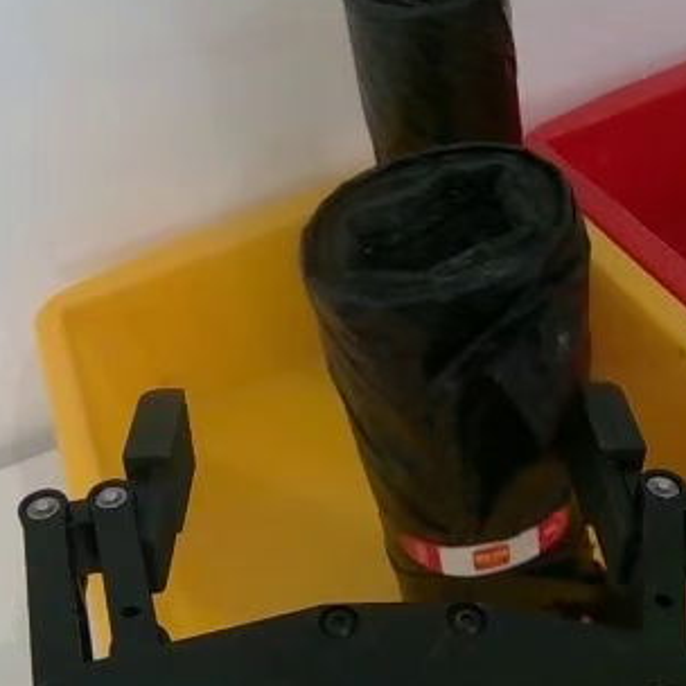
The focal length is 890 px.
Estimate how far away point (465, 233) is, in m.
0.157
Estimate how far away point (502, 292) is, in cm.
13.8
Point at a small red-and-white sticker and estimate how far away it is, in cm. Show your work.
Position in the image: (481, 558)
Endpoints: (415, 560), (566, 533)
Span in pixels = √((566 - 415)² + (560 - 533)²) = 153 px
Actual span ≈ 3.2 cm
Distance = focal length × actual span / span in pixels = 890 × 3.2 / 153 = 18.6 cm
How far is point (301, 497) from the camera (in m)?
0.317
